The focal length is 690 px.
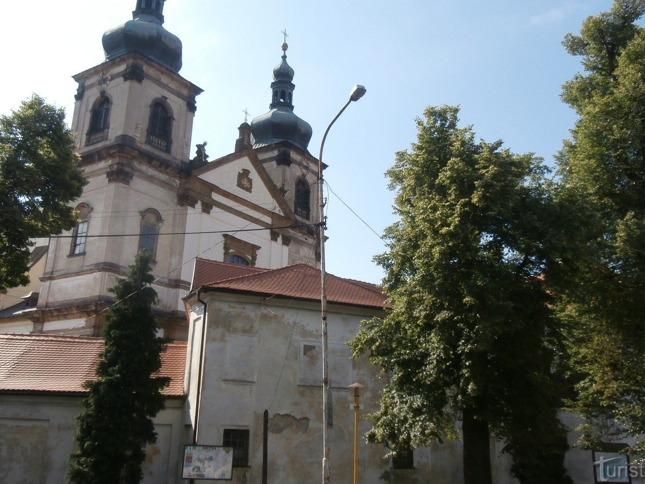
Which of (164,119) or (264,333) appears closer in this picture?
(264,333)

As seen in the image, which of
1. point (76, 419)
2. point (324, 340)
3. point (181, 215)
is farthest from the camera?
point (181, 215)

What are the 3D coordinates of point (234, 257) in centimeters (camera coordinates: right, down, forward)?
(-482, 83, 3809)

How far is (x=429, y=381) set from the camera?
15.5 metres

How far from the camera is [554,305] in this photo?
57.8ft

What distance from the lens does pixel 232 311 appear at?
20.2 meters

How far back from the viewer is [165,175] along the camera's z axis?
119ft

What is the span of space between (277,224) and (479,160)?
26.1m

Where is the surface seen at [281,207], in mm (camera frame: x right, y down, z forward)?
(-2514, -2120, 42321)

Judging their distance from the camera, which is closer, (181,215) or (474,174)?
(474,174)

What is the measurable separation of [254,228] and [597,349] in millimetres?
25043

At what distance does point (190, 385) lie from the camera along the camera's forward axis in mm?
20416

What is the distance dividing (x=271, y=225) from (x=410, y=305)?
25.0 m

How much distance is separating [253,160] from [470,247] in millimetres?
27242

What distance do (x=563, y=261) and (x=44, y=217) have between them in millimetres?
11491

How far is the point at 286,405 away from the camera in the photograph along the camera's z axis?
790 inches

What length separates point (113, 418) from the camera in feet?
59.6

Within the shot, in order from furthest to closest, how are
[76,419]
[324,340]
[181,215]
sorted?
[181,215], [76,419], [324,340]

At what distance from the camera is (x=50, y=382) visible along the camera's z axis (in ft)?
67.0

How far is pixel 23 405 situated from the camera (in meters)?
19.7

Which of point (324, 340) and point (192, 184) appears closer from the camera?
point (324, 340)

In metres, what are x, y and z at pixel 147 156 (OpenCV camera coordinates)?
(-8.93, -4.37, 35.09)

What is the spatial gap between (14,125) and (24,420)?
901cm
